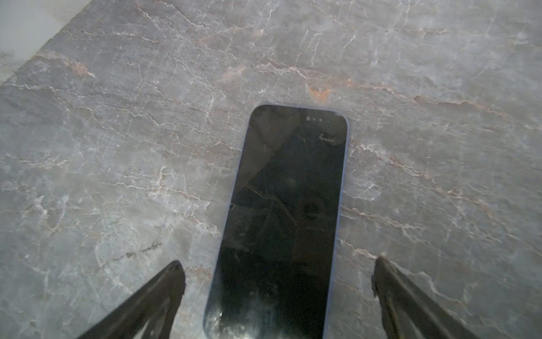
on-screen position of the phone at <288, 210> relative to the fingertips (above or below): above
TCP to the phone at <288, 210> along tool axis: 3.5 cm
